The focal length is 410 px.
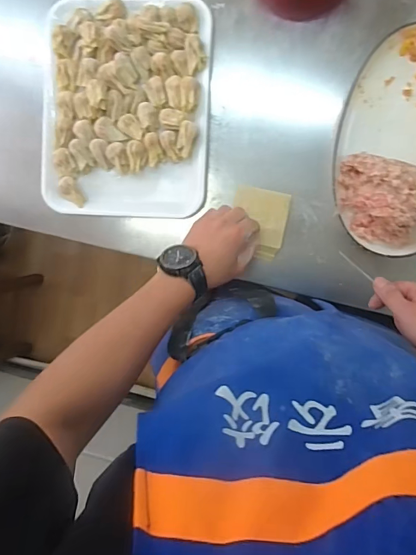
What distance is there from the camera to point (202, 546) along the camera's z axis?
215 millimetres

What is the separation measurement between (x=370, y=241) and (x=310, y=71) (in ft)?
0.873

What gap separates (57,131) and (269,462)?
1.805 feet

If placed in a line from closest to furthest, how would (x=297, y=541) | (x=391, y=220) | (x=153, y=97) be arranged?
(x=297, y=541) → (x=391, y=220) → (x=153, y=97)

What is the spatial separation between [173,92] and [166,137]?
0.223 ft

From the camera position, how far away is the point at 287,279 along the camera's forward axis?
0.639 meters

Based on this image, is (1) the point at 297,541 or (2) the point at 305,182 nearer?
(1) the point at 297,541

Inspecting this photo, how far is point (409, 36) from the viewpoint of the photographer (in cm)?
55.3

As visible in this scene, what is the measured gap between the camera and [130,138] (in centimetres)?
60.2

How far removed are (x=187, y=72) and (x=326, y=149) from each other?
9.21 inches

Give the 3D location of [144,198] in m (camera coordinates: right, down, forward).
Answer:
(-0.098, -0.126, 0.632)

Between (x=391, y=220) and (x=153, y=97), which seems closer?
(x=391, y=220)

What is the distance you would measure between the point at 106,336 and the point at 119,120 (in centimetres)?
34.5

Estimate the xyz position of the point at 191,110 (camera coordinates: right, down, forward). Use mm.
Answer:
(-24, -246, 588)

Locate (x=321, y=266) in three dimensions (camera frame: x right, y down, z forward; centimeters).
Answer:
(17.4, -2.0, 63.2)

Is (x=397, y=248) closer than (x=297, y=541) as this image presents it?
No

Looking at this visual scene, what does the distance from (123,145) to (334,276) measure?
1.235ft

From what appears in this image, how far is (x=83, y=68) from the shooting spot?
1.948 feet

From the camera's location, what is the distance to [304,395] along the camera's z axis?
314 mm

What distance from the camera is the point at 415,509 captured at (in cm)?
19.7

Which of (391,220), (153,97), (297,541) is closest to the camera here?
(297,541)

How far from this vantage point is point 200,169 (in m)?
0.611

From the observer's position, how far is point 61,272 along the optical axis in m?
1.591
